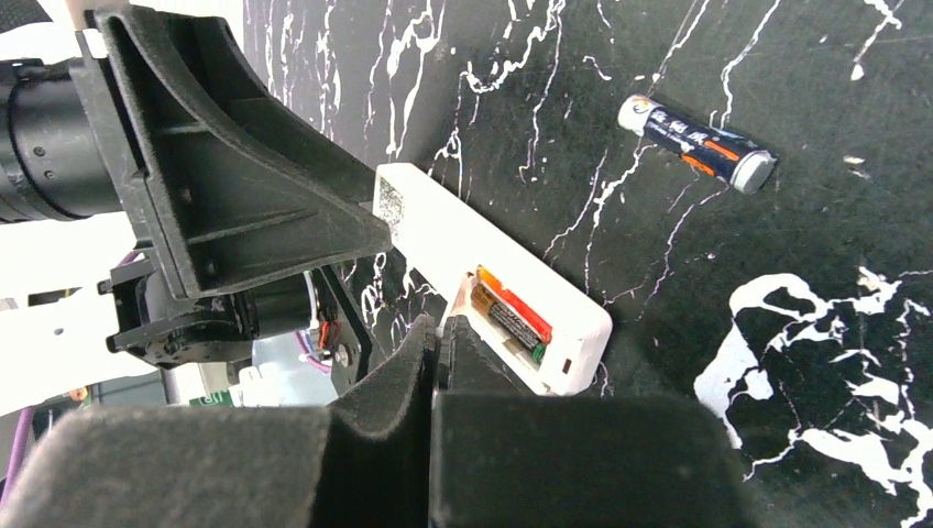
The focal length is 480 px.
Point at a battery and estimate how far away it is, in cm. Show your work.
Location: (714, 149)
Edge pixels: (624, 102), (767, 177)
Apparent size = √((767 - 624)² + (177 - 102)²) = 161 px
Real size ≈ 4.2 cm
Distance from the camera = focal length · real size / apparent size = 480 · 4.2 / 161 = 12.5 cm
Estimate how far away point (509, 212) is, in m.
0.198
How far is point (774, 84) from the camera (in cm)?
11.1
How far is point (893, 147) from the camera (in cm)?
9.5
